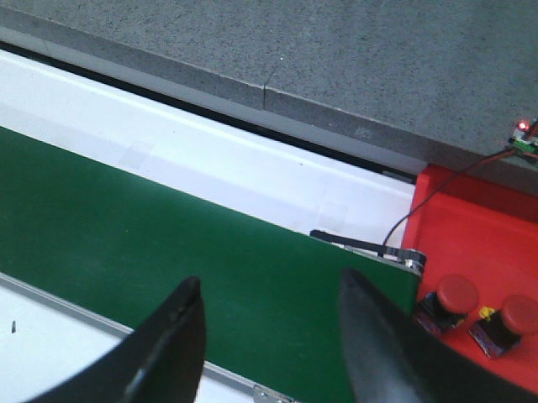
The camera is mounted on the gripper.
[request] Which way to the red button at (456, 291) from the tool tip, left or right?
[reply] The red button at (456, 291) is positioned to the gripper's right.
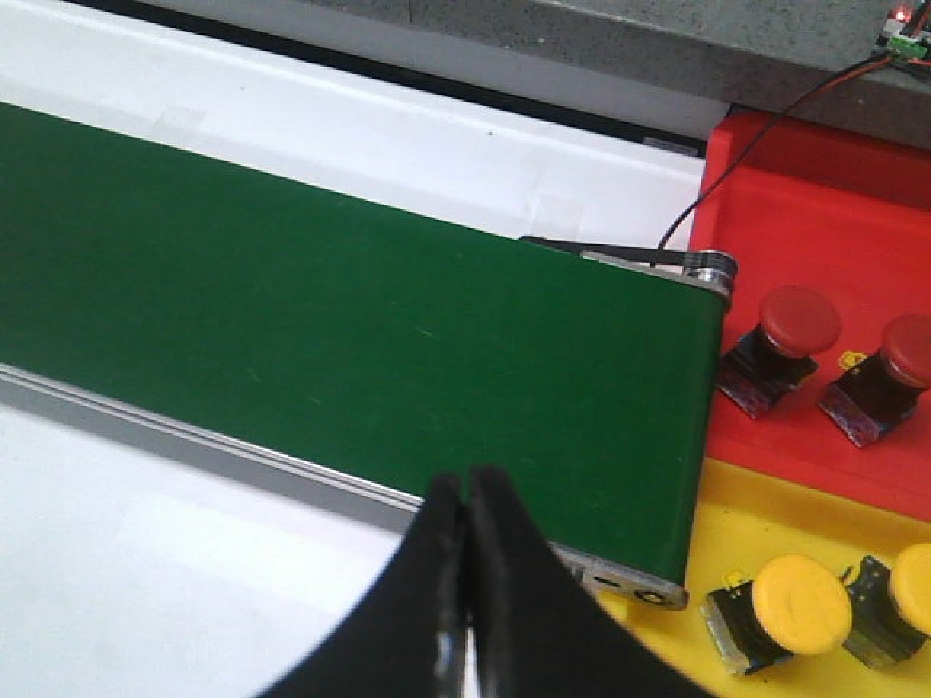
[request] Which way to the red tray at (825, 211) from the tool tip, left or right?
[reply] The red tray at (825, 211) is positioned to the gripper's right.
